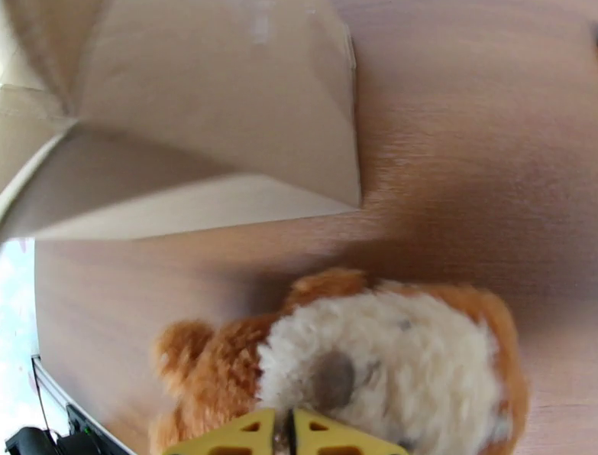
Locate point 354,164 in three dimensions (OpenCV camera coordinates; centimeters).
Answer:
(3.1, -3.5, 17.4)

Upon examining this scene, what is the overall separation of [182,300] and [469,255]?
203 mm

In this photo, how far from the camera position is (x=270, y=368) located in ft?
0.32

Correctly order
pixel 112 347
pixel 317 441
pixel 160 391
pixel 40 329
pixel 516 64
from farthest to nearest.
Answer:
pixel 40 329 > pixel 112 347 > pixel 160 391 > pixel 516 64 > pixel 317 441

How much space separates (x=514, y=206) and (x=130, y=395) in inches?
14.49

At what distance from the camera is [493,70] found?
0.482 feet

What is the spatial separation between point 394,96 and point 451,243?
0.09 meters

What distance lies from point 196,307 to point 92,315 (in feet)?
0.60

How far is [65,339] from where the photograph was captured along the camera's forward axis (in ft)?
1.14

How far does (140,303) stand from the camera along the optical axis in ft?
0.85

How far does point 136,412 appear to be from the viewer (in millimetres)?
263

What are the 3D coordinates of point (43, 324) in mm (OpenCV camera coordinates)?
(-445, 158, 398)

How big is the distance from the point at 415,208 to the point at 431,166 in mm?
26

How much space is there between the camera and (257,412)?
0.256 feet

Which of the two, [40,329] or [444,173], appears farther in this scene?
[40,329]

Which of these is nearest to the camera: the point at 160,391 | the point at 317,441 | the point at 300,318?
the point at 317,441

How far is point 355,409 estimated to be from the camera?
8.3cm

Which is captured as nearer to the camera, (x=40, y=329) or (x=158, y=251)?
(x=158, y=251)

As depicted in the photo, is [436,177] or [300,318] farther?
[436,177]

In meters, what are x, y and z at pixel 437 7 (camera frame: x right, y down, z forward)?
(0.097, -0.155, 0.163)

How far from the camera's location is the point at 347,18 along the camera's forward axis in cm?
19.2

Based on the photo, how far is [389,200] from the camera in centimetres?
17.3

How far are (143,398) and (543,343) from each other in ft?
1.10
